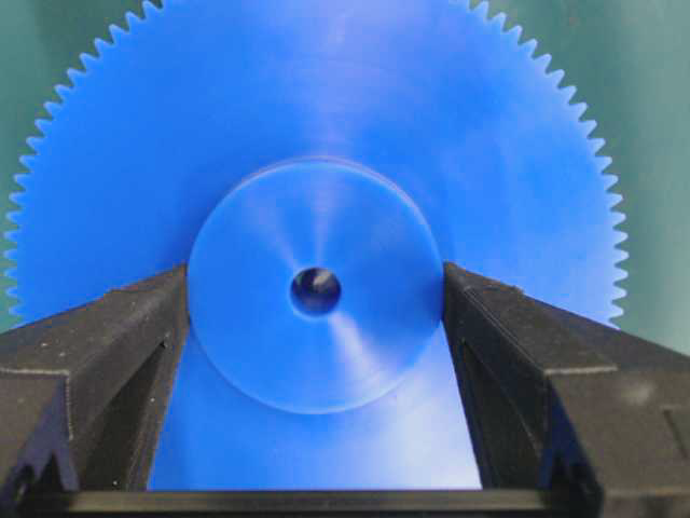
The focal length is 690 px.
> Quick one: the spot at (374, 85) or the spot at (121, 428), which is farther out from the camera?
The spot at (374, 85)
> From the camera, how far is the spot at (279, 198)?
6.0 inches
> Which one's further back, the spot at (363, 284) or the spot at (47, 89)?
The spot at (47, 89)
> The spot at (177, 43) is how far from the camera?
6.3 inches
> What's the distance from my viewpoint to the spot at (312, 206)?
6.1 inches
